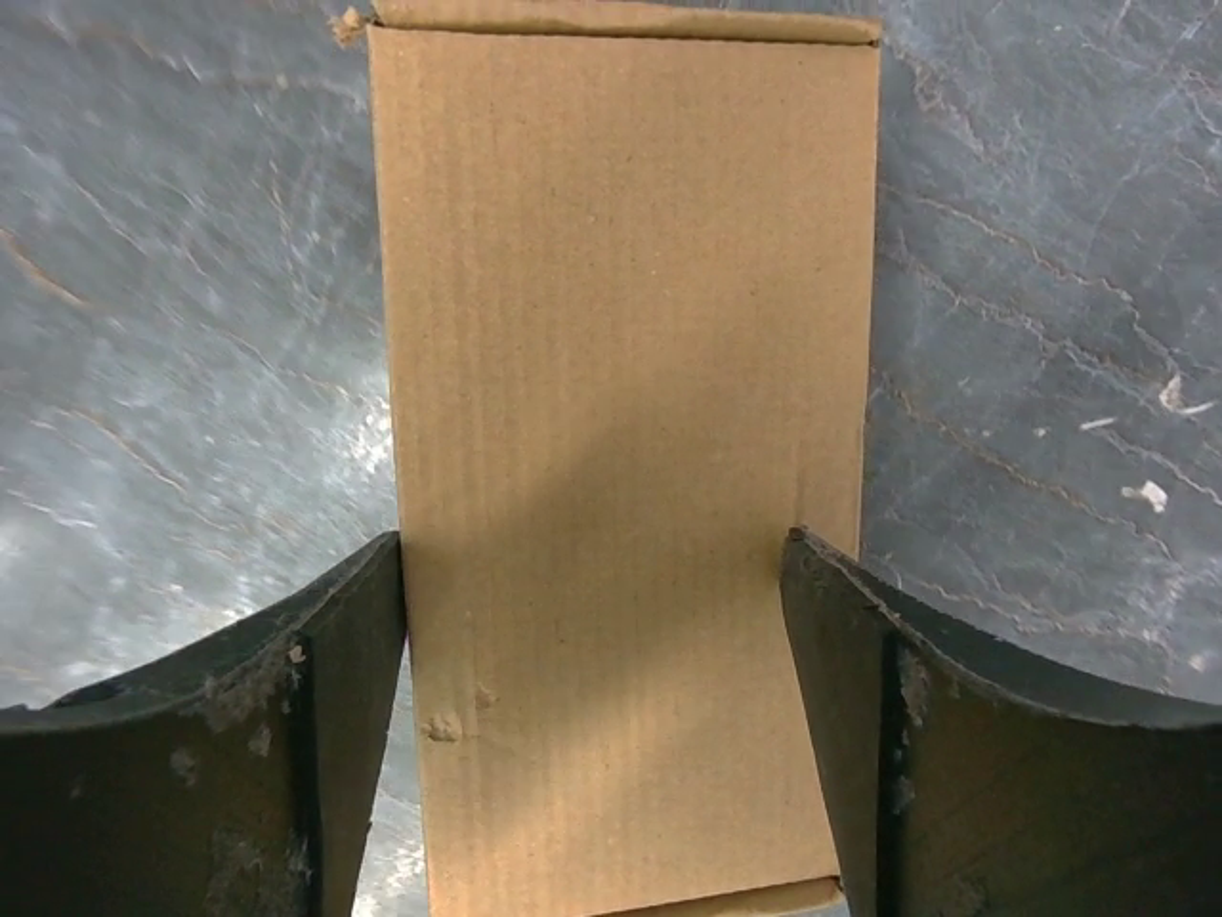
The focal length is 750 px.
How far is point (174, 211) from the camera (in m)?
0.210
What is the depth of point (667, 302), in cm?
13.5
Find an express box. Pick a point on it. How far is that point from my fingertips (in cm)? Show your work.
Where the fingertips would meet: pixel (596, 551), depth ≈ 14.9 cm
Express box: pixel (621, 440), depth ≈ 13.8 cm
Forward = object depth - fingertip depth = 13.8 - 14.9 = -1.1 cm
Right of the fingertips ≈ 0.5 cm
Down from the fingertips ≈ -2.2 cm
Straight-line distance = √(forward² + right² + down²) = √((-1.1)² + 0.5² + (-2.2)²) = 2.5 cm
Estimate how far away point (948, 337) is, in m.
0.185
